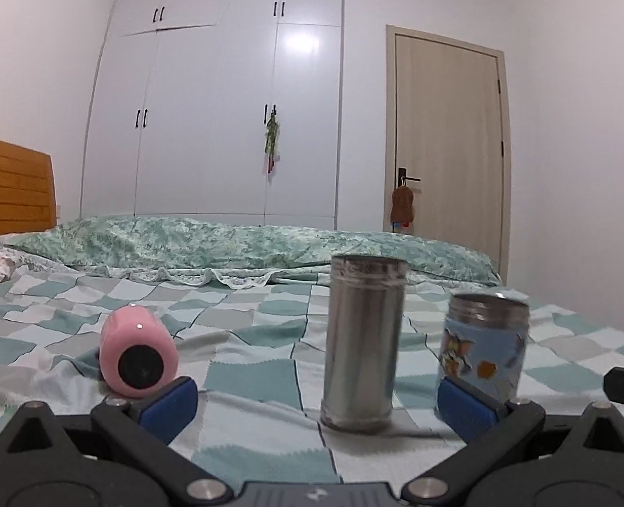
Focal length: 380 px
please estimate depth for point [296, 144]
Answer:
About 229.8 centimetres
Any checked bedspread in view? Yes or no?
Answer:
Yes
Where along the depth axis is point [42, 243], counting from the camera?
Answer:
About 106.3 centimetres
